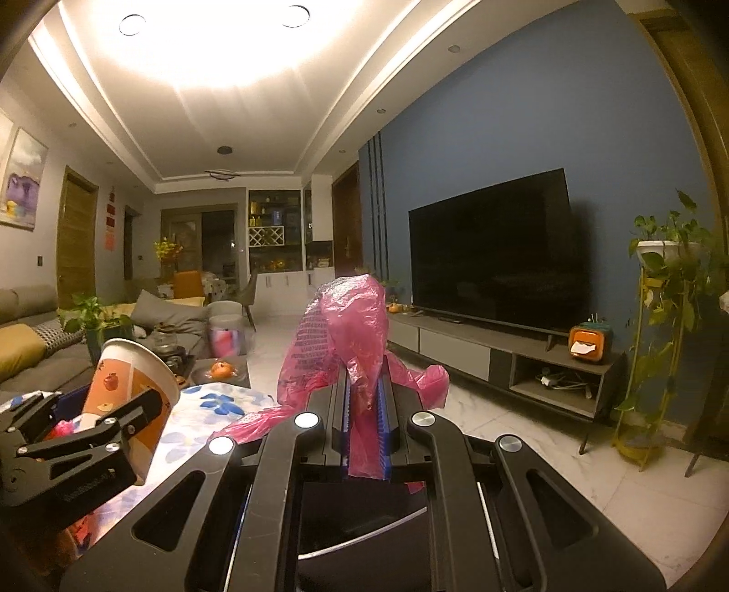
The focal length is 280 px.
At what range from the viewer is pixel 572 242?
3.462 feet

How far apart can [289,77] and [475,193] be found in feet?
6.80

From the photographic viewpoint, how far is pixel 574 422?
3.380 ft

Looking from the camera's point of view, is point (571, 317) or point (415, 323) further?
point (415, 323)

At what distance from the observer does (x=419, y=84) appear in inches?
77.64

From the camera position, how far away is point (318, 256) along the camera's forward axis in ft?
16.13

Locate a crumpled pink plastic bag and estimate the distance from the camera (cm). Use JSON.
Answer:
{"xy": [346, 337], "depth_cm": 12.2}

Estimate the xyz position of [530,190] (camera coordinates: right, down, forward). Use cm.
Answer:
(88.4, -57.2, 122.7)

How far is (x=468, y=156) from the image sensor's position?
1.81 metres

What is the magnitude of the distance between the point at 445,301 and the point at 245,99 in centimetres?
285.8

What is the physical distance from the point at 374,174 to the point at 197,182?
11.006 ft

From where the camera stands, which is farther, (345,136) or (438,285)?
(345,136)

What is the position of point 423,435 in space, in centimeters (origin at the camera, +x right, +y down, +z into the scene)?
(1.7, 3.9, 7.3)

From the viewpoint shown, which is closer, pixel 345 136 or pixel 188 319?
pixel 188 319

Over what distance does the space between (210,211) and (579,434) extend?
578.0cm

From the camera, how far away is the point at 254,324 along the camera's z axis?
383.6 cm

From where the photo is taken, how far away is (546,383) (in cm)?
109.5

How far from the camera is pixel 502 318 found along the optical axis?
154.7 cm
